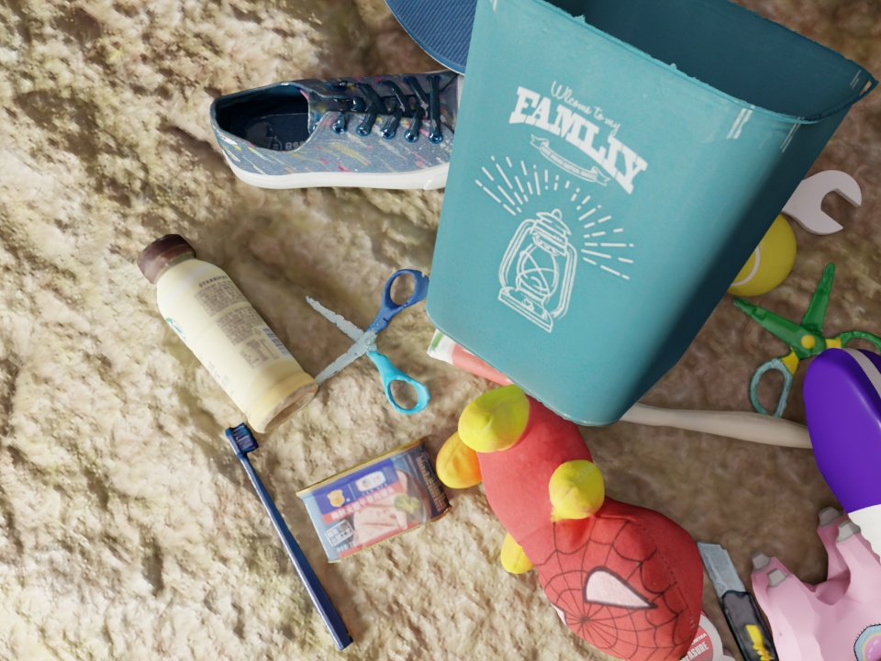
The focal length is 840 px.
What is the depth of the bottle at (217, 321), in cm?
63.4
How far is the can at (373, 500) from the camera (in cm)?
62.1
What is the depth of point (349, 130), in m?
0.58
